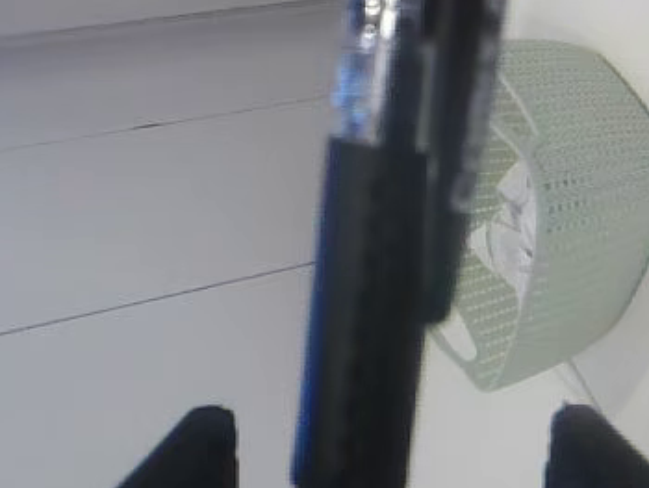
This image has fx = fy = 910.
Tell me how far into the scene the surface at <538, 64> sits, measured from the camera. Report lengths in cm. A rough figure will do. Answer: The camera is 50 centimeters from the surface at <538, 64>.
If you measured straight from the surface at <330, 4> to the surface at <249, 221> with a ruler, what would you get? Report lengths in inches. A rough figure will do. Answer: Looks like 24 inches.
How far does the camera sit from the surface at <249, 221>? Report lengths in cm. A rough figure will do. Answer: The depth is 147 centimeters.
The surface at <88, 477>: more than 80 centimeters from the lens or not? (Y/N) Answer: Y
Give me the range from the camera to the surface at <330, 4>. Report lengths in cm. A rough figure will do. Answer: Estimated at 185 centimeters.
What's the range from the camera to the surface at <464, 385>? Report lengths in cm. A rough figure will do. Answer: 88 centimeters.
